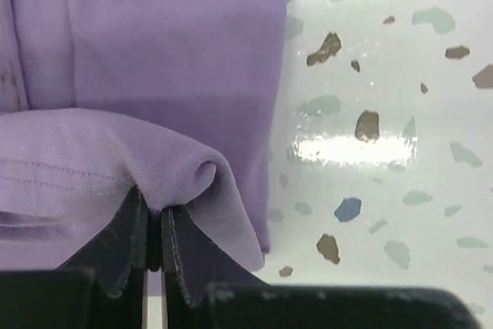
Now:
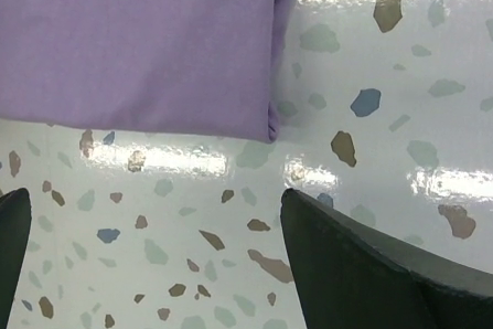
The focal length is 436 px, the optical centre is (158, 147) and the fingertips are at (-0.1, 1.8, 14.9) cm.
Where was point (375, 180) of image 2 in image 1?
[356, 274]
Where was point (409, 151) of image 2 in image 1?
[386, 250]
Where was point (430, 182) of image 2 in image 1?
[403, 274]
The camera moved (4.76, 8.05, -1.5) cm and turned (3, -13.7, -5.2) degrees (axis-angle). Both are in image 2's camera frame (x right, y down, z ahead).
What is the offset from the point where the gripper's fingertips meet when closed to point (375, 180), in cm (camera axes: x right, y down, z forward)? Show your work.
Same point in image 1: (356, 274)
Lens distortion: small
Without the rotation = (356, 274) rotated by (-3, 13.7, 5.2) degrees = (489, 347)
Shift in y = 347 - 180 = 167 px
Pixels from centre = 347 - 147 = 200 px
Depth = (focal length * move down - pixels from centre * move ahead) / shift = (436 * 8.05 - 200 * (-1.5)) / 167 = (3509.8 - (-300)) / 167 = 3809.8 / 167 = 22.8 cm
Right of the camera ≈ 11.5 cm
Down from the camera ≈ 1.8 cm
Offset = (right, down, depth) - fingertips = (11.5, 1.8, 22.8) - (-0.1, 1.8, 14.9) = (11.6, 0.0, 7.9) cm
Would the fingertips close on that exact spot? no
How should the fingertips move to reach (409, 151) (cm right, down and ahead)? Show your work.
Same point in image 1: (386, 250)
Lens distortion: small
Without the rotation = (386, 250) rotated by (-3, 13.7, 5.2) degrees = (532, 325)
Shift in y = 325 - 151 = 174 px
Pixels from centre = 325 - 147 = 178 px
Depth = (focal length * move down - pixels from centre * move ahead) / shift = (436 * 8.05 - 178 * (-1.5)) / 174 = (3509.8 - (-267)) / 174 = 3776.8 / 174 = 21.7 cm
Right of the camera ≈ 12.7 cm
Down from the camera ≈ 0.2 cm
Offset = (right, down, depth) - fingertips = (12.7, 0.2, 21.7) - (-0.1, 1.8, 14.9) = (12.8, -1.6, 6.8) cm
Would the fingertips close on that exact spot? no
